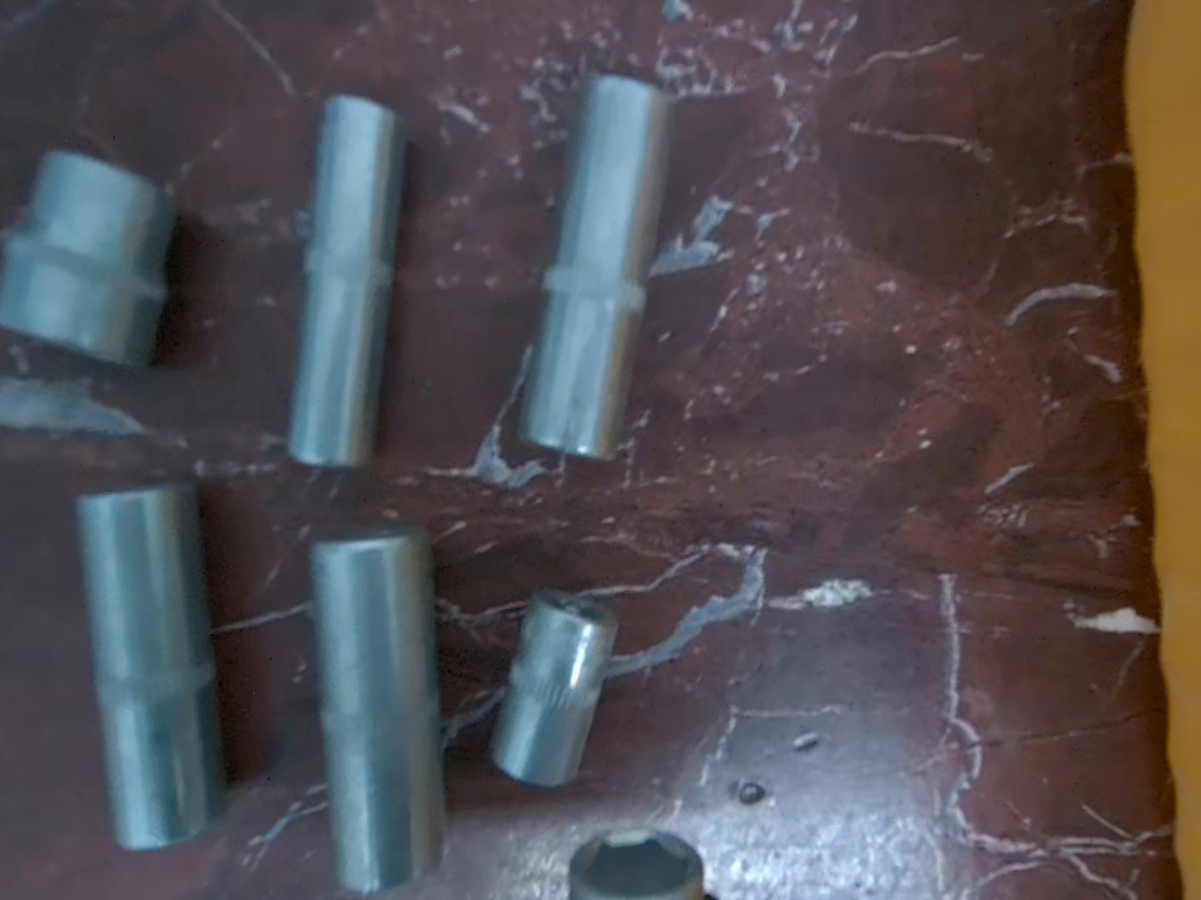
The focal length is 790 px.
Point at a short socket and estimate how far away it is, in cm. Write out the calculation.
Position in the image: (82, 252)
Opposite edges: (64, 346), (115, 167)
Size in the image = √((115 - 64)² + (346 - 167)²) = 186 px
Actual size ≈ 2.3 cm
Distance from the camera = focal length · actual size / size in the image = 790 · 2.3 / 186 = 9.8 cm
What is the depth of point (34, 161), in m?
0.114
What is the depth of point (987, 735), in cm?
13.3
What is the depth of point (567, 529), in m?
0.125
